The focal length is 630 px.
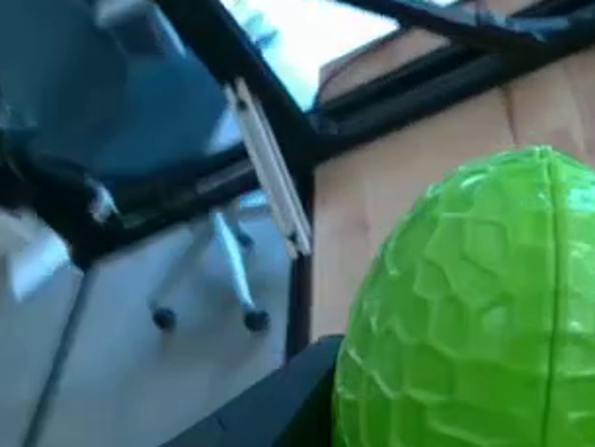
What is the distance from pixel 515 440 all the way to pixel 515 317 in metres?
0.01

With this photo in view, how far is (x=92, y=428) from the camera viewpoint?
213.6 cm

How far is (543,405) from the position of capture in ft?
0.21

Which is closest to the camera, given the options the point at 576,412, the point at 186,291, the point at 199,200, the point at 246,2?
the point at 576,412

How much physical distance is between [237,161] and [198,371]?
1435 millimetres

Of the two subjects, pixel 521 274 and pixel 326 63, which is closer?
pixel 521 274

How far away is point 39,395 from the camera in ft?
8.05

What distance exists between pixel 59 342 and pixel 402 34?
2.26 metres

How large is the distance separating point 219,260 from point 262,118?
175.6 centimetres

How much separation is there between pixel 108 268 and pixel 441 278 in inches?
111.16

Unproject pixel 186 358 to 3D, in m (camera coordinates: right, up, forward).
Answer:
(-0.338, -0.428, 2.104)

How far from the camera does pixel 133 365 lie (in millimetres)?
2229

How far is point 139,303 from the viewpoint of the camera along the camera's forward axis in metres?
2.47

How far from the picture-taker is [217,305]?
7.165 ft

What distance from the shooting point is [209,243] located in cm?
238.0

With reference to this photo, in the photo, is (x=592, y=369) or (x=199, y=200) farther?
(x=199, y=200)

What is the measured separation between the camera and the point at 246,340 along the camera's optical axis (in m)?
1.99

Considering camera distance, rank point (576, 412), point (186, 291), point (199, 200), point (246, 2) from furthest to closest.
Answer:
point (186, 291) > point (199, 200) > point (246, 2) > point (576, 412)

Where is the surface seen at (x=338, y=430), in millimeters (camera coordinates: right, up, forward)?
(5, -27, 83)

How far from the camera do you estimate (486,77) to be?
22.43 inches

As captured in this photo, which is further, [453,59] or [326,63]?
[326,63]

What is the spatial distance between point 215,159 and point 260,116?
0.418 feet

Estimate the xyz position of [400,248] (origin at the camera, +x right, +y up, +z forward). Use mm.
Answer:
(14, -3, 82)
